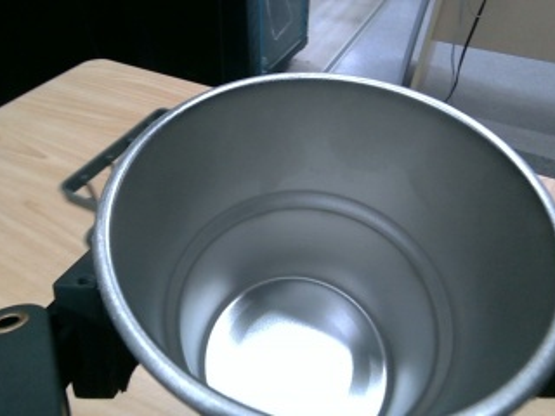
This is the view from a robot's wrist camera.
### How much more depth does the surface at 68,23 have than the surface at 101,61, in inches?
23 inches behind.

### Which one is farther, camera-wise: the surface at 94,94 or the surface at 448,26?
Probably the surface at 448,26.

### Quick check: how far is the surface at 167,19 from the surface at 486,33, in inches?
43 inches

### What's the depth to the surface at 167,19, in inches?
51 inches.

### From where this photo was taken, how far away is the surface at 39,229, in inches?
I'd say 12 inches.

### Estimate the distance from the camera to the surface at 486,33. In inches, please.
Roughly 50 inches from the viewpoint.

